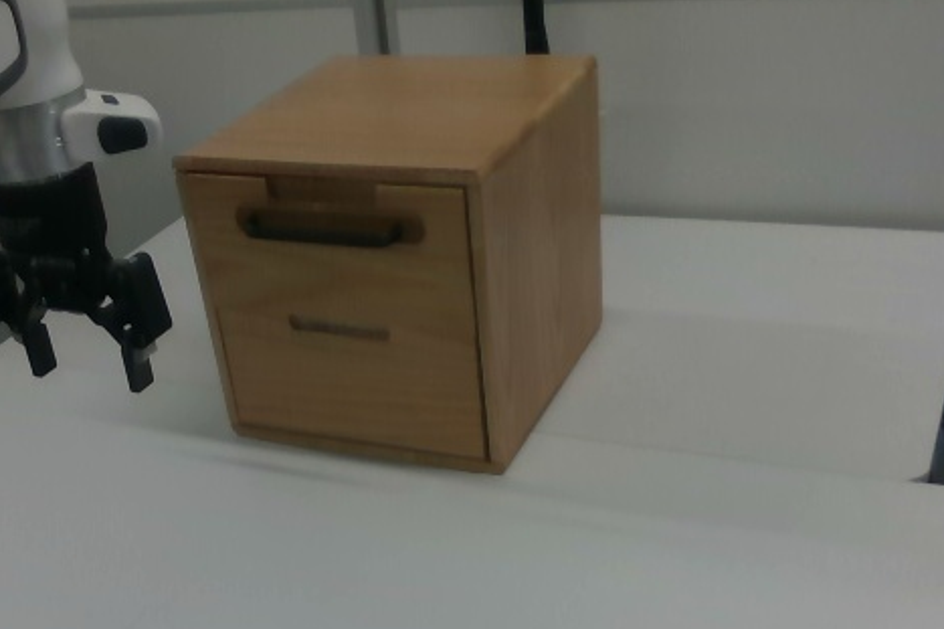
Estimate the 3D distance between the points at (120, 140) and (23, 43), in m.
0.089
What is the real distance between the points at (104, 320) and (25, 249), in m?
0.072
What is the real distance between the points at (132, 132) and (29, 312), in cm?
16.2
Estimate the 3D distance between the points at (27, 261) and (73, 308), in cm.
4.6
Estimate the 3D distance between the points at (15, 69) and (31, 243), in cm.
12.6
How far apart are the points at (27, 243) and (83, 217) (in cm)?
4.2
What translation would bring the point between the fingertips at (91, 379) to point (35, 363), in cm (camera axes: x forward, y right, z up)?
0.4, -4.4, 1.3
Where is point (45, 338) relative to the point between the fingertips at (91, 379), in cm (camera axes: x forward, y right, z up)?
1.0, -3.8, 3.2
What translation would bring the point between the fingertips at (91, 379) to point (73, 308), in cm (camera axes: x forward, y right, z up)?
-4.7, -0.2, 4.7
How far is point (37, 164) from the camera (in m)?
0.800
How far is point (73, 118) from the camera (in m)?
0.799
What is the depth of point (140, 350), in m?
0.887
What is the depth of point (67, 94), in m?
0.797
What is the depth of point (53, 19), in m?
0.776
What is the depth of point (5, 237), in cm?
84.1
